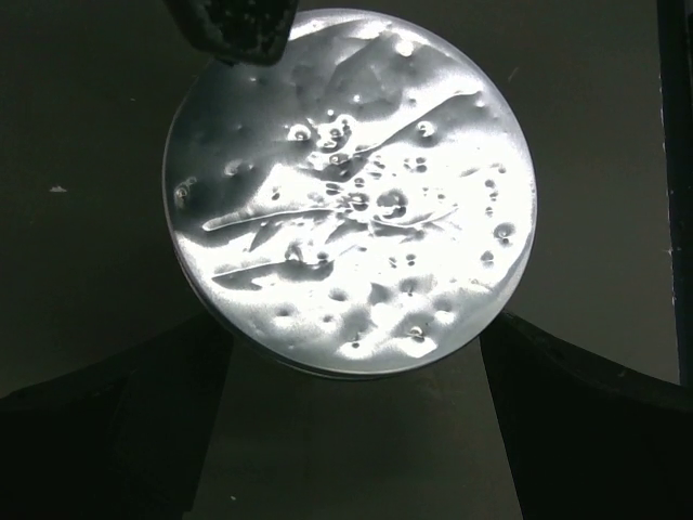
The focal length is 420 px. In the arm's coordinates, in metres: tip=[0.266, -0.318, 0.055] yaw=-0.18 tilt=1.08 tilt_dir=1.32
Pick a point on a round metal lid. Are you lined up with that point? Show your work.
Round metal lid: pixel (350, 194)
Spot straight below the gripper: (354, 315)
Error right in the picture ≈ -0.008 m
Error up in the picture ≈ 0.019 m
Picture right, in the arm's axes = (cos(yaw), sin(yaw)) = (cos(-0.18), sin(-0.18)) = (0.984, -0.179)
Picture up, in the arm's axes = (-sin(yaw), cos(yaw)) = (0.179, 0.984)
Move = error right × picture right + error up × picture up = -0.008 × (0.984, -0.179) + 0.019 × (0.179, 0.984) = (-0.004, 0.020) m
New position = tip + move = (0.266, -0.318) + (-0.004, 0.020) = (0.262, -0.298) m
Distance to move = √((-0.004)² + 0.020²) = 0.02040 m
Lined up (within 0.02 m)? 0.02040 ≥ 0.02, so no
